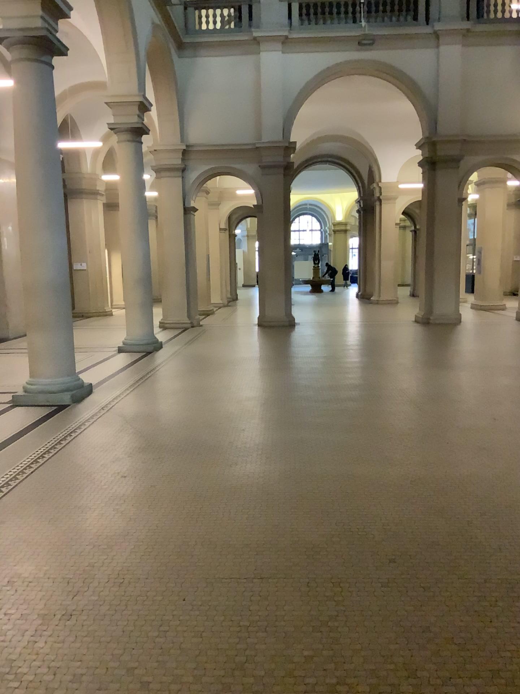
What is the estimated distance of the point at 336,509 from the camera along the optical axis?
3701 mm

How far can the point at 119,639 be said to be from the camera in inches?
96.3

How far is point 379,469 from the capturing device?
174 inches

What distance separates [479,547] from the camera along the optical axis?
10.4ft

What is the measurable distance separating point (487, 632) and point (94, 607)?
5.75 feet

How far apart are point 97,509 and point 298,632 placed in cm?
180

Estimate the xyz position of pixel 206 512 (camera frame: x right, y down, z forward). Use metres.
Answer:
(-0.34, 1.11, 3.70)

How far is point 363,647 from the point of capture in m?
2.36

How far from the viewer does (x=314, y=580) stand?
2.86 metres

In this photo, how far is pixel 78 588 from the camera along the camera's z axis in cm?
284

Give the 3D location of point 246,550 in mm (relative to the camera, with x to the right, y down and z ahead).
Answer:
(-69, 1168, 3188)

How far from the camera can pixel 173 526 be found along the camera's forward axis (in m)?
3.51

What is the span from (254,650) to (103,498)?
6.31 feet

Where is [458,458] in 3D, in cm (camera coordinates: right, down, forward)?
(159, 95, 459)

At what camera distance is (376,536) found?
130 inches
